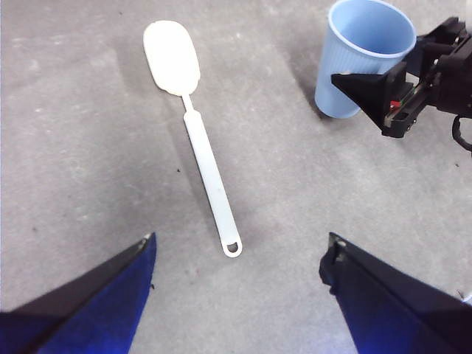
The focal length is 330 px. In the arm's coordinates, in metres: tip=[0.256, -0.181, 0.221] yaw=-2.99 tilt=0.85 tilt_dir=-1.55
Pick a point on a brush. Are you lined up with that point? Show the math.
Brush: pixel (212, 177)
Spot straight below the gripper: (210, 316)
Gap right in the picture ≈ -0.004 m
Gap up in the picture ≈ 0.137 m
Picture right, in the arm's axes = (cos(yaw), sin(yaw)) = (cos(-2.99), sin(-2.99)) = (-0.989, -0.151)
Picture up, in the arm's axes = (-sin(yaw), cos(yaw)) = (0.151, -0.989)
Move = gap right × picture right + gap up × picture up = -0.004 × (-0.989, -0.151) + 0.137 × (0.151, -0.989) = (0.025, -0.135) m
New position = tip + move = (0.256, -0.181) + (0.025, -0.135) = (0.281, -0.316) m
Length of the move = √(0.025² + (-0.135)²) = 0.137 m
Lined up (within 0.02 m)? 0.137 ≥ 0.02, so no
